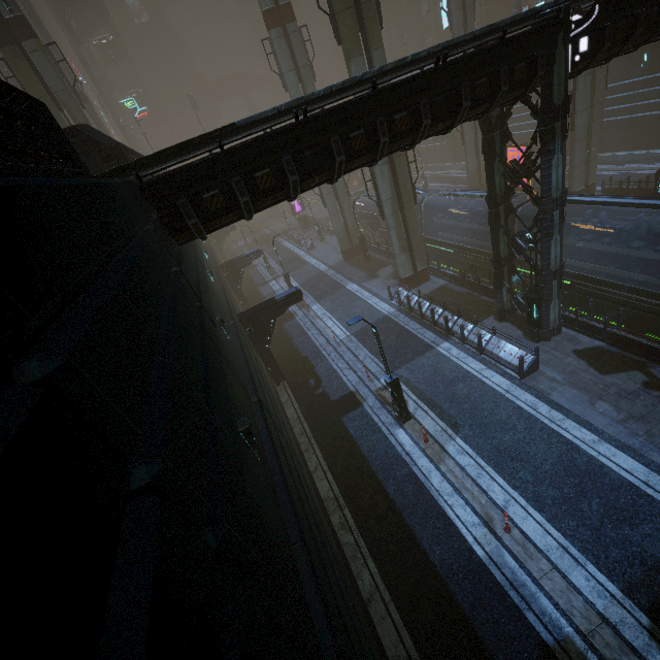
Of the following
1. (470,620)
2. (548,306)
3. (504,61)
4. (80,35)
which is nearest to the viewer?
(470,620)

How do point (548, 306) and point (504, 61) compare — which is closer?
point (504, 61)

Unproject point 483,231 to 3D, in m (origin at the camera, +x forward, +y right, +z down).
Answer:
(23.36, 10.84, -6.97)

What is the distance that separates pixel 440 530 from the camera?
1046 centimetres

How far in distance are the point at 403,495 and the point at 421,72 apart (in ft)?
42.0

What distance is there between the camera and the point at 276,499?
612cm

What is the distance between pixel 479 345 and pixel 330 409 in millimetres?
7840

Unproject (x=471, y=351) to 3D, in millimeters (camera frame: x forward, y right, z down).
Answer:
(16578, 7123, 1062)

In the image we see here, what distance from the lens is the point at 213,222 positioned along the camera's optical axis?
8.26 metres

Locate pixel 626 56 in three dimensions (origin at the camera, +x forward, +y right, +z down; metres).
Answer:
(28.84, 25.91, -23.93)

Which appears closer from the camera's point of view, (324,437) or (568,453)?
(568,453)

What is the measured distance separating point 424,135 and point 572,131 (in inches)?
863

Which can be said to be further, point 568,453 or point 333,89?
point 568,453

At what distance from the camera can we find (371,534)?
1104 centimetres

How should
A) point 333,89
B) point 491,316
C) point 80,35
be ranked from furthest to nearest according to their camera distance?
point 80,35
point 491,316
point 333,89

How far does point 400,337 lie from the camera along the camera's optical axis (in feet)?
63.8

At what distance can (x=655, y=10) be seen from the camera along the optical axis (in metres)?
10.2

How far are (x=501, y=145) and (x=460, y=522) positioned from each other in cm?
1427

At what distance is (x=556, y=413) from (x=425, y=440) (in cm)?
494

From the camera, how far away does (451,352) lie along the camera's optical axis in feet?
55.8

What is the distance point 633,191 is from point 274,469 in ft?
102

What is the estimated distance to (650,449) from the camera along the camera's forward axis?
10391 millimetres

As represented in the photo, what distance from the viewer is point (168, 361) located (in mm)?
3590
